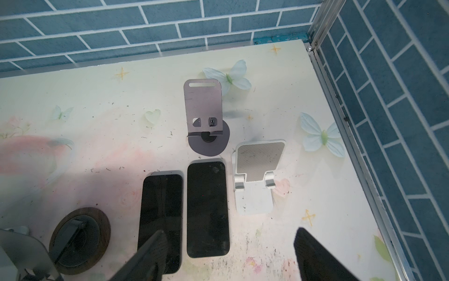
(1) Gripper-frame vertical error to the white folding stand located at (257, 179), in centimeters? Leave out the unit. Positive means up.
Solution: -8.0
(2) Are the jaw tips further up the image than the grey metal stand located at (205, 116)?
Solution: no
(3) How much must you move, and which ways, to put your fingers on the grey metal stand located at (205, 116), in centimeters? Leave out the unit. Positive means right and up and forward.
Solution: [-3.7, 1.1, 19.3]
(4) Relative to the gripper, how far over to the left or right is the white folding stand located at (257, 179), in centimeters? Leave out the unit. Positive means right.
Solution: 5.2
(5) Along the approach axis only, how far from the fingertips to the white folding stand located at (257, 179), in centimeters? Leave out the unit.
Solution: 15.3
